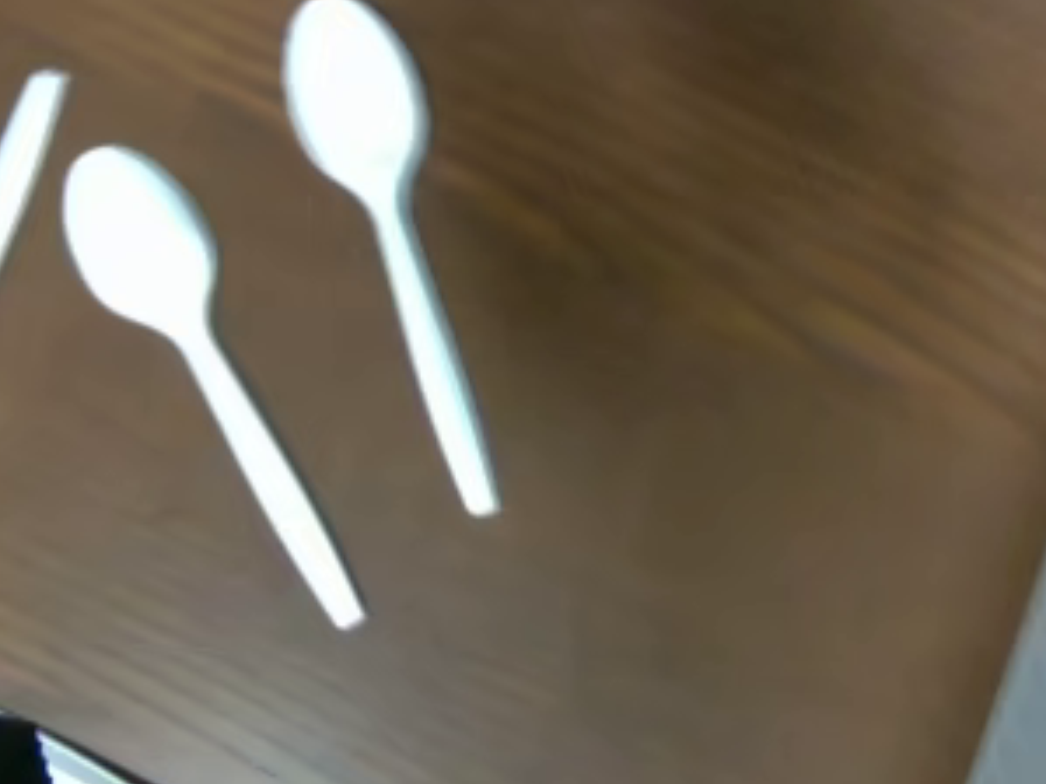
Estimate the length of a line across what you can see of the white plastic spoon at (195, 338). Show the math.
Real size ~ 16.7 cm
Endpoints: (85, 154), (362, 616)
Size in pixels = sqrt((362 - 85)**2 + (616 - 154)**2) = 539 px
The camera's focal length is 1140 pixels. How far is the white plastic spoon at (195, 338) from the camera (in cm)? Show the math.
Distance = focal length * real size / size in pixels = 1140 * 16.7 / 539 = 35.3 cm
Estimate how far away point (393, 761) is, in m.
0.34
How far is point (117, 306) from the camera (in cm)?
34.8
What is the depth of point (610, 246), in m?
0.37
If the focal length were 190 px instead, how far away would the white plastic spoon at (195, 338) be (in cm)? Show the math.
Distance = focal length * real size / size in pixels = 190 * 16.7 / 539 = 5.9 cm
